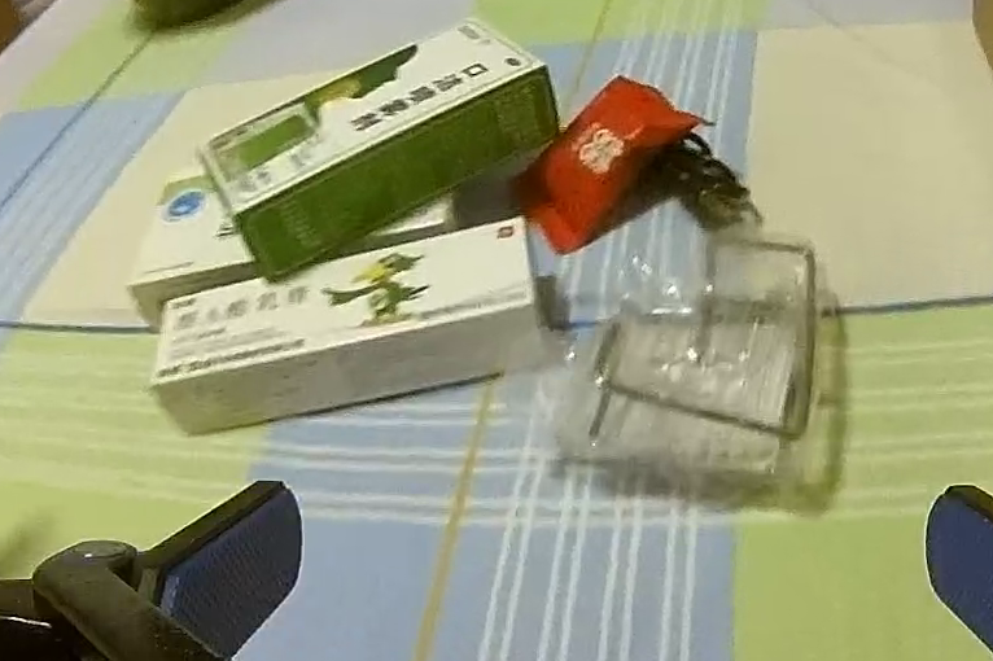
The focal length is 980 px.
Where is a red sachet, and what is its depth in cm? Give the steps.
Pixel: (576, 185)
Opposite edges: (568, 126), (632, 186)
Span in pixels = √((632 − 568)² + (186 − 126)²) = 88 px
Actual span ≈ 3.2 cm
Distance = focal length × actual span / span in pixels = 980 × 3.2 / 88 = 35.6 cm
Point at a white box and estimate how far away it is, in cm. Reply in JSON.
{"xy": [446, 307], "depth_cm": 28.3}
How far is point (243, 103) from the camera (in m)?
0.453
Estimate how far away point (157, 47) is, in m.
0.523
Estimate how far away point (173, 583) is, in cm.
8.9
